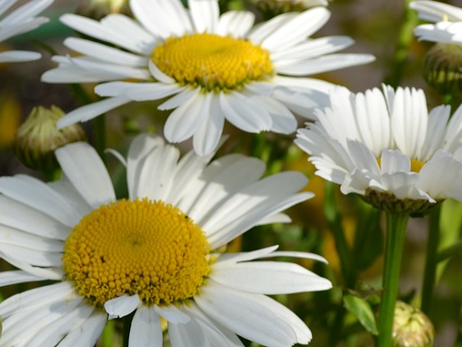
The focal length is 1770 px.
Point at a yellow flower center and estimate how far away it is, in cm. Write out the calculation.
Position in the image: (136, 253)
Edge pixels: (63, 252), (215, 258)
Size in pixels = sqrt((215 - 63)**2 + (258 - 252)**2) = 152 px
Real size ~ 2.9 cm
Depth = focal length * real size / size in pixels = 1770 * 2.9 / 152 = 33.8 cm
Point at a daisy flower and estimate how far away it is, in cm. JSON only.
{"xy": [142, 261], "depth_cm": 33.3}
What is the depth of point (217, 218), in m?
0.350
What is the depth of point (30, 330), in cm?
32.9
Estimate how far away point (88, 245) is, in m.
0.338
